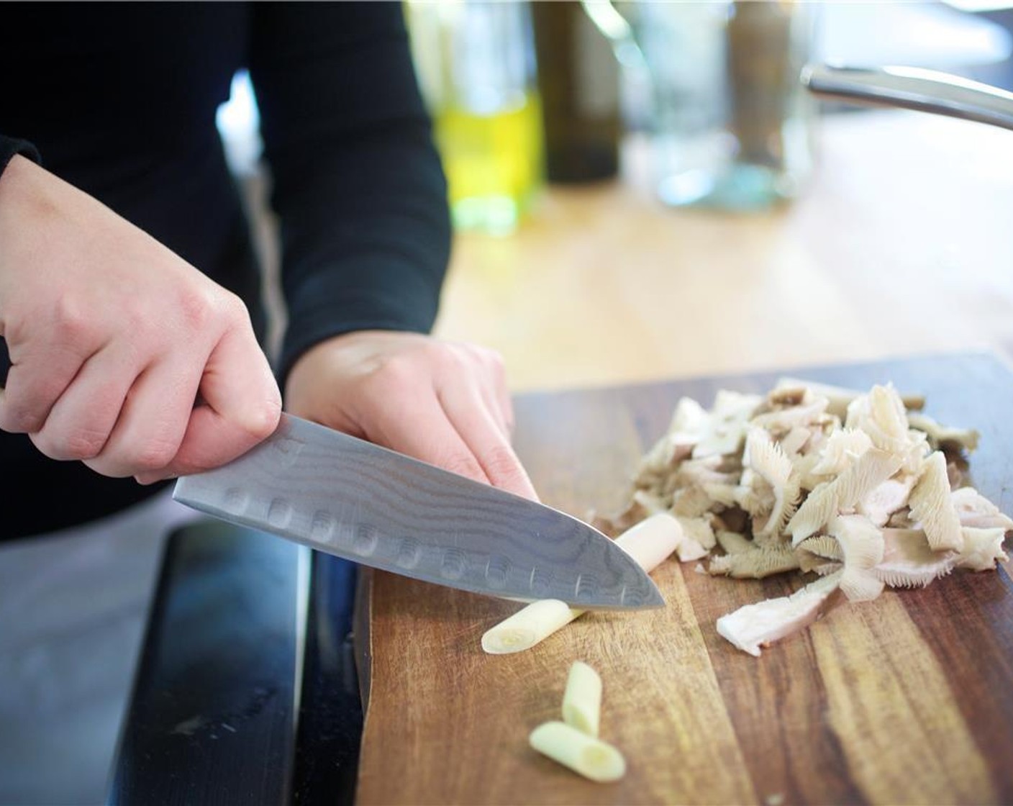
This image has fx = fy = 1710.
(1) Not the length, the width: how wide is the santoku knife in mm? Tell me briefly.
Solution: The santoku knife: about 39mm.
